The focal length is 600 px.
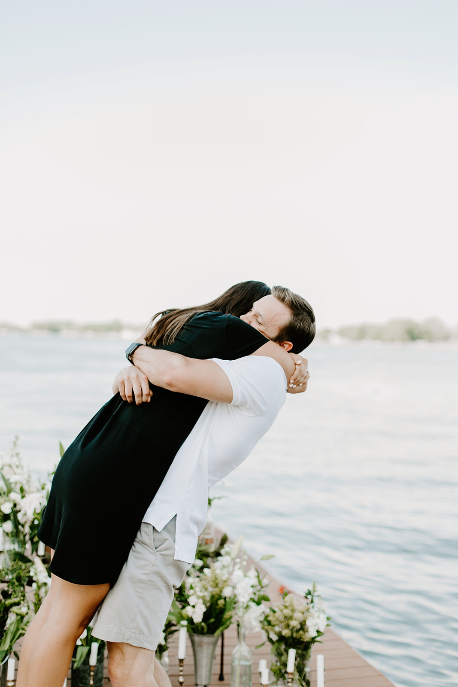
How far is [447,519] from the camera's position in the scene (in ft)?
31.1

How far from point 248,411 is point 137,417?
1.02 feet

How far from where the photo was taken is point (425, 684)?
4426mm

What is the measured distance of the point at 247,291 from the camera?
6.63ft

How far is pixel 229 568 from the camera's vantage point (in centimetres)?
279

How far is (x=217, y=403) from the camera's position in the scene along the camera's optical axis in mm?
1728

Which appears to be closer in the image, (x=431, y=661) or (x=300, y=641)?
(x=300, y=641)

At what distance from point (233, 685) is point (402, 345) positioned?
75653mm

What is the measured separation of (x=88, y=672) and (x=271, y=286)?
1.77 m

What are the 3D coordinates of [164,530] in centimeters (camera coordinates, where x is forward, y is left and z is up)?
(162, 17, -50)

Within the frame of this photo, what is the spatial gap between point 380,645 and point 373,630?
0.26 metres

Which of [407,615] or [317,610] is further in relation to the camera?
[407,615]

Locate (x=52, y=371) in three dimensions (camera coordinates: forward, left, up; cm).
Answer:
(4300, 1266, -198)

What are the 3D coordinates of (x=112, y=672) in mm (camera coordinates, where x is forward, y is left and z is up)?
(1641, 318, -898)

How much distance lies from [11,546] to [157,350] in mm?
2063

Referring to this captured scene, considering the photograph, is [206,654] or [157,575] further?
[206,654]

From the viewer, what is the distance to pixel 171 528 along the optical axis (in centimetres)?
163

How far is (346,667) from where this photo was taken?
10.7ft

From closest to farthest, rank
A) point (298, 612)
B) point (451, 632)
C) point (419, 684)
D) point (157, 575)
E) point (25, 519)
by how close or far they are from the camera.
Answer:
point (157, 575) < point (298, 612) < point (25, 519) < point (419, 684) < point (451, 632)

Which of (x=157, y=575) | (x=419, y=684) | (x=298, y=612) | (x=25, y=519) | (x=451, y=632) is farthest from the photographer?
(x=451, y=632)

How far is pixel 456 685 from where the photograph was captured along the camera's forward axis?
4461 mm

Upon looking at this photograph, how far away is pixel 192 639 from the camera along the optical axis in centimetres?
263

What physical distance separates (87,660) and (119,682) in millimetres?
972
